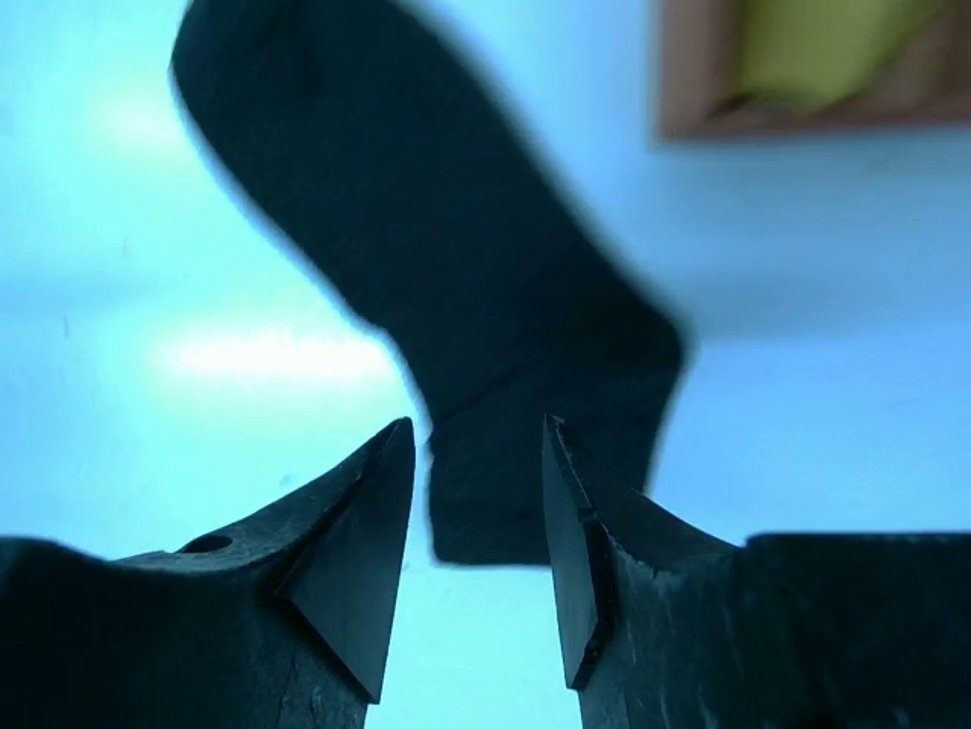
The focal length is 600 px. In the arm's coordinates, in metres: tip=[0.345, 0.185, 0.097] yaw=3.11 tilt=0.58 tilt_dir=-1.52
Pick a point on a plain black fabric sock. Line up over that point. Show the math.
Plain black fabric sock: pixel (345, 120)
Going straight down, the gripper lands at: (498, 344)
Error right in the picture ≈ -0.053 m
Error up in the picture ≈ 0.080 m
Picture right, in the arm's axes = (cos(yaw), sin(yaw)) = (cos(3.11), sin(3.11)) = (-1.000, 0.032)
Picture up, in the arm's axes = (-sin(yaw), cos(yaw)) = (-0.032, -1.000)
Move = error right * picture right + error up * picture up = -0.053 * (-1.000, 0.032) + 0.080 * (-0.032, -1.000) = (0.050, -0.082) m
Target = tip + move = (0.345, 0.185) + (0.050, -0.082) = (0.395, 0.103) m
Length of the move = sqrt(0.050^2 + (-0.082)^2) = 0.096 m
Lined up before moving (within 0.02 m)? 0.096 >= 0.02, so no
